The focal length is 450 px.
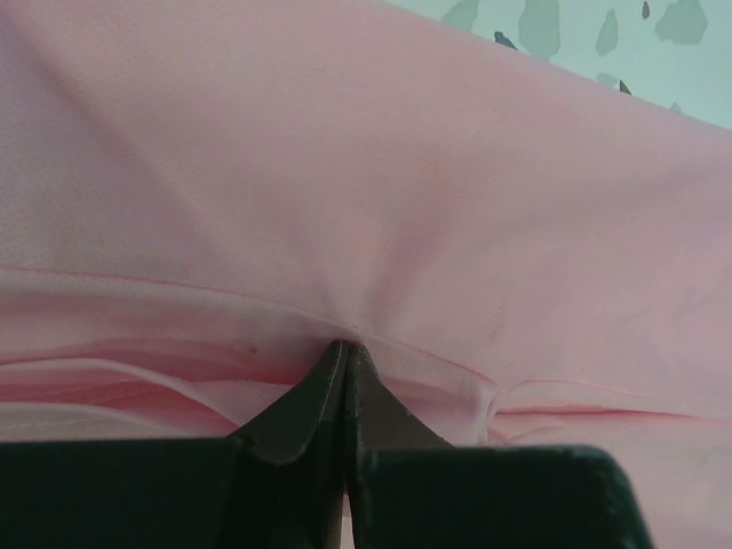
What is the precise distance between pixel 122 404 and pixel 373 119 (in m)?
0.116

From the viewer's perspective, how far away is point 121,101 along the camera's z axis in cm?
11.6

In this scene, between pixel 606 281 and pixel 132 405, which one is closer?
pixel 132 405

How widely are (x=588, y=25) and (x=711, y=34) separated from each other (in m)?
0.052

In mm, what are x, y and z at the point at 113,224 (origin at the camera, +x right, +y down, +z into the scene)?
(-72, -15, 122)

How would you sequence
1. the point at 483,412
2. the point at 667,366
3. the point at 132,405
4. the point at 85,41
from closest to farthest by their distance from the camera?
the point at 85,41, the point at 132,405, the point at 483,412, the point at 667,366

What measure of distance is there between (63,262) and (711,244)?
233 mm

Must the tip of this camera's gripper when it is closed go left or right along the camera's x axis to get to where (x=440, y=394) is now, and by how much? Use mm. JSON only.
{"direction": "right", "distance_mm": 33}

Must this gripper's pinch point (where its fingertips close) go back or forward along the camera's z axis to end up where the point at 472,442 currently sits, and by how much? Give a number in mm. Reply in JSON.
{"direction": "forward", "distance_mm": 22}

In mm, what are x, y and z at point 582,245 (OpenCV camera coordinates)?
(79, -12, 167)

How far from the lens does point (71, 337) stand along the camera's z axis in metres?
0.124

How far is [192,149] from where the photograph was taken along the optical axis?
0.123 metres

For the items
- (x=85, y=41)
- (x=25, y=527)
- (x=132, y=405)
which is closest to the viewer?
(x=25, y=527)

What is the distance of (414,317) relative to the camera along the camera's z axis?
0.152 m

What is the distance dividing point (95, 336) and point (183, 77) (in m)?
0.076

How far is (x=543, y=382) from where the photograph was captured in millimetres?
176

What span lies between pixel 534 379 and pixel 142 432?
141 millimetres

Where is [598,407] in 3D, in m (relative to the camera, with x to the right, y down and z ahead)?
(0.097, 0.056, 0.191)

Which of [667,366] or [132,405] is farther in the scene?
[667,366]

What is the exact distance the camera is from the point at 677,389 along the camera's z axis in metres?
0.200

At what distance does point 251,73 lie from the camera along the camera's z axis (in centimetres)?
12.3

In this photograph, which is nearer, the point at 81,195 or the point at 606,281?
the point at 81,195

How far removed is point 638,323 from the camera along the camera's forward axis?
18.4cm

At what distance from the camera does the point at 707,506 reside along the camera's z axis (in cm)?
22.7

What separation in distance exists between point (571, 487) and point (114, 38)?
0.136m

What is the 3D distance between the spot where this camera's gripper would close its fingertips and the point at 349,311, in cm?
1.4

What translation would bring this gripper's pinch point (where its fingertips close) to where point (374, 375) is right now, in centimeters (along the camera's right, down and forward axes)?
(0.8, 0.0, -3.8)
